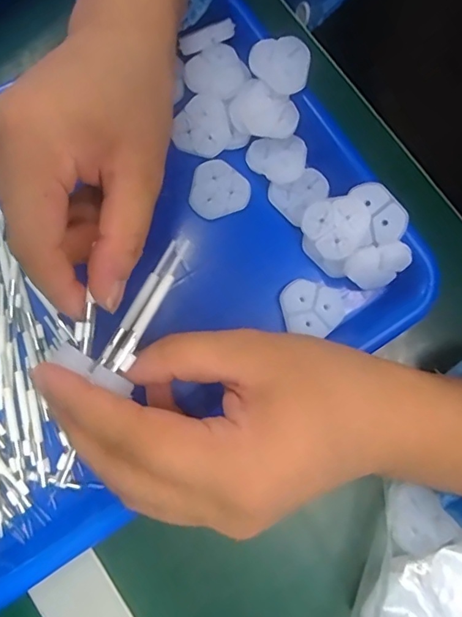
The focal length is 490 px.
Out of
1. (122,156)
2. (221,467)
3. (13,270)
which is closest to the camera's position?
(221,467)

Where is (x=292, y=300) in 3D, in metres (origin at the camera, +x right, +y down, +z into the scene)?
(0.036, -0.005, 0.296)

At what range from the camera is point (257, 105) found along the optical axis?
11.47 inches

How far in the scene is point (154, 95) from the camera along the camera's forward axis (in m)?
0.207

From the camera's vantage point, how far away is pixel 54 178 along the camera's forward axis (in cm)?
18.0

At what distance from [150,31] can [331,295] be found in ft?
0.573

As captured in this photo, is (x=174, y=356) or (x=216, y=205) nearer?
(x=174, y=356)

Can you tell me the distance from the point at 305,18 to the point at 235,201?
18.7cm

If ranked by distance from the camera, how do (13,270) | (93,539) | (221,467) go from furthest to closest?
(13,270), (93,539), (221,467)

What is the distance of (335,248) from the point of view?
0.944 ft

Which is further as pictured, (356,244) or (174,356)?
(356,244)

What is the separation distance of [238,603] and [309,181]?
25.0 centimetres

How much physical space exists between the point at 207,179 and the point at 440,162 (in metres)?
0.197

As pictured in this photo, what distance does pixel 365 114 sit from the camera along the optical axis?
0.355 meters

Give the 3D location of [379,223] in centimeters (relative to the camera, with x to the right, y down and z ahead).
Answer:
(8.5, -4.9, 28.4)

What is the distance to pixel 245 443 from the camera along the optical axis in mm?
183

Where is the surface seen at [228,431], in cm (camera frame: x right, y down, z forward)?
(-0.1, 4.5, 18.4)

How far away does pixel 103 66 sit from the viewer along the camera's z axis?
0.632 feet

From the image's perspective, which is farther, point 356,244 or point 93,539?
point 356,244

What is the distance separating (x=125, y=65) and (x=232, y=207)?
117 millimetres

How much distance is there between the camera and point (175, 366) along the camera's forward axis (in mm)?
206

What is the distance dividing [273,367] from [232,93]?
0.185 m

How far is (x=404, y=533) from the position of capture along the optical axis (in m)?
0.293
